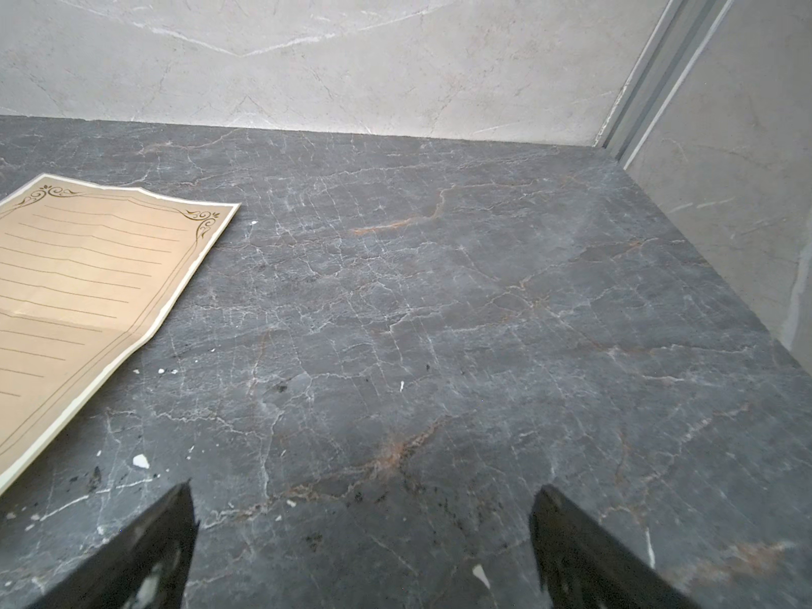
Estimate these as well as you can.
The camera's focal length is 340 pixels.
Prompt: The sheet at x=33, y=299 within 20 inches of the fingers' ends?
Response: Yes

